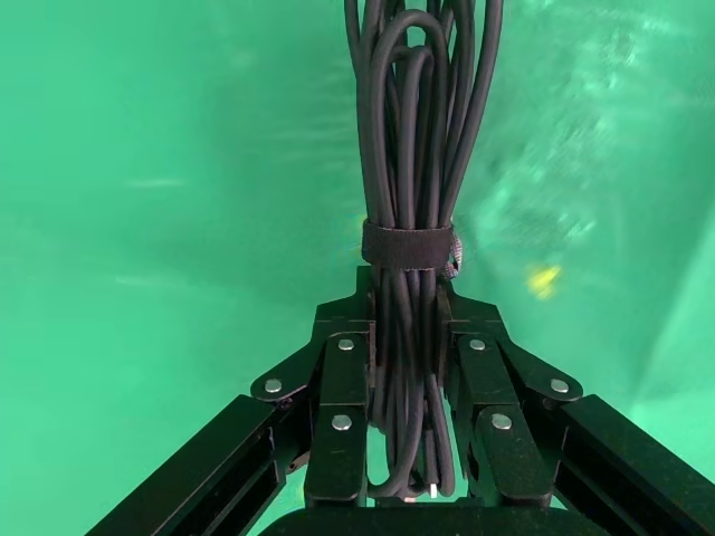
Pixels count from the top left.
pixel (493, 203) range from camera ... 18.1 centimetres
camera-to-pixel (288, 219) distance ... 19.3 centimetres
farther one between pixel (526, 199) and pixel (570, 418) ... pixel (526, 199)
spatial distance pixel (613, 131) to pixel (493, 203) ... 4.9 centimetres
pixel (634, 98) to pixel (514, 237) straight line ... 6.3 centimetres
